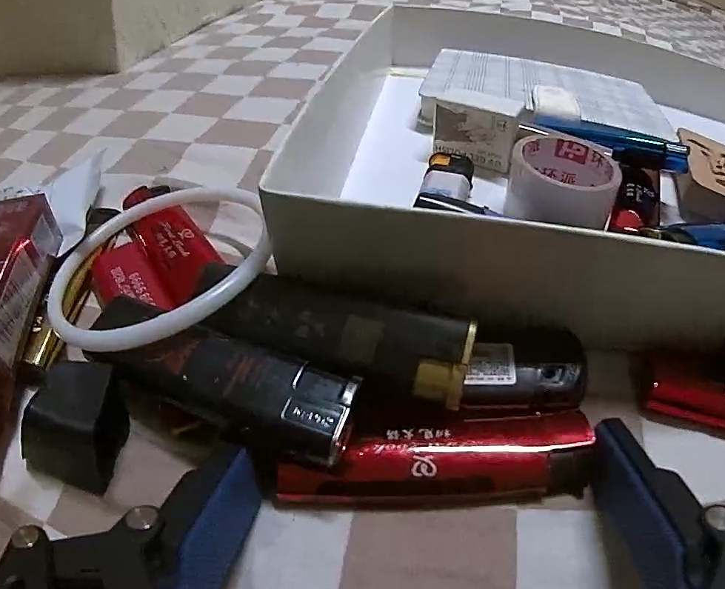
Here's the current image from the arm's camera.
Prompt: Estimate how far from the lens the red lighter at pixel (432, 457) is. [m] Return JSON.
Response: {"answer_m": 0.101}

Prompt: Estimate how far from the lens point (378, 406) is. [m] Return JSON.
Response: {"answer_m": 0.112}

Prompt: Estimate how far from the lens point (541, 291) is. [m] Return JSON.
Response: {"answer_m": 0.113}

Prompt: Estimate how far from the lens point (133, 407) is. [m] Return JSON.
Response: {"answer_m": 0.117}

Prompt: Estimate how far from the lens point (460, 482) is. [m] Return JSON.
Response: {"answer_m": 0.099}

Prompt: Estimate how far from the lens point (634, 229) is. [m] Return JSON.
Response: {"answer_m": 0.155}

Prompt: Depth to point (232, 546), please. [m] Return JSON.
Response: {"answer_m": 0.083}

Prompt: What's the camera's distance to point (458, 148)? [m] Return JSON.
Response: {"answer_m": 0.204}

